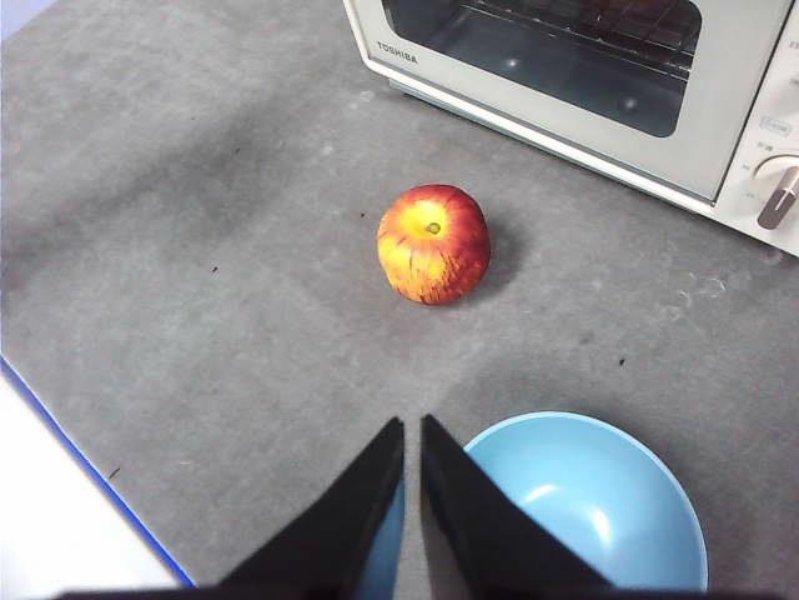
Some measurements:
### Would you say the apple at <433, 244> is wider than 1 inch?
Yes.

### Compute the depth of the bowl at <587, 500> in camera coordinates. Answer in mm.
304 millimetres.

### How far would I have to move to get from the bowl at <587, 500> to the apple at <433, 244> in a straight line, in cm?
16.6 centimetres.

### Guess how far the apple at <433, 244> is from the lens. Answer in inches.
13.3 inches.

